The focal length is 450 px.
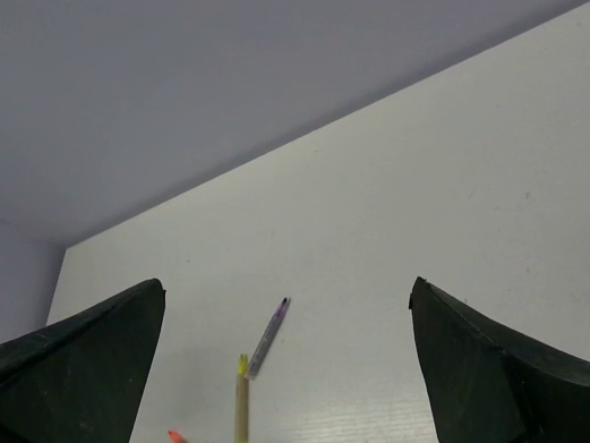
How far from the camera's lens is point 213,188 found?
737 millimetres

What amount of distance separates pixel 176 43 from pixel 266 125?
17.1cm

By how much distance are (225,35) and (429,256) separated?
1.129 feet

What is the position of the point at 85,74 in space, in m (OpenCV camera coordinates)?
(-0.270, -0.190, 0.580)

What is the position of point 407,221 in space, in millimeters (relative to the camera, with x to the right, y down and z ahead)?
(124, 0, 492)

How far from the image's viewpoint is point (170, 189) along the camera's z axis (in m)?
0.80

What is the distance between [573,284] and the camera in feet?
1.21

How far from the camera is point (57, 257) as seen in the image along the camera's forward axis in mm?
989

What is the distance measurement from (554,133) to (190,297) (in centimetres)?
50.6

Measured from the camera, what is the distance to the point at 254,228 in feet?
2.09

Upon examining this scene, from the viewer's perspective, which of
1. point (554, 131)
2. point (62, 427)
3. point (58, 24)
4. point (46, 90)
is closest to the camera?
point (62, 427)

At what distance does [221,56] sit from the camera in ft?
1.82

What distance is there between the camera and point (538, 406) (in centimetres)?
6.7

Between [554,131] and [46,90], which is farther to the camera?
[46,90]

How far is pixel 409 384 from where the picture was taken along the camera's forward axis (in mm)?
414

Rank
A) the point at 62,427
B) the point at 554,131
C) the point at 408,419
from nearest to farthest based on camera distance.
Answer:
the point at 62,427, the point at 408,419, the point at 554,131

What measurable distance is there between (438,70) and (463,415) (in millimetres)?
542

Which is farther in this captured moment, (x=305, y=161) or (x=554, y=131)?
(x=305, y=161)

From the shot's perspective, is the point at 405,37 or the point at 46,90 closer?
the point at 405,37

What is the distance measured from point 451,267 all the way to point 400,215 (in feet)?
0.29

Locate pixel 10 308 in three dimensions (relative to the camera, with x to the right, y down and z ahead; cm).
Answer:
(-56.3, 17.3, 87.6)

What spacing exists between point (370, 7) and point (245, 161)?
0.32m

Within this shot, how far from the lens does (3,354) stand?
86 mm
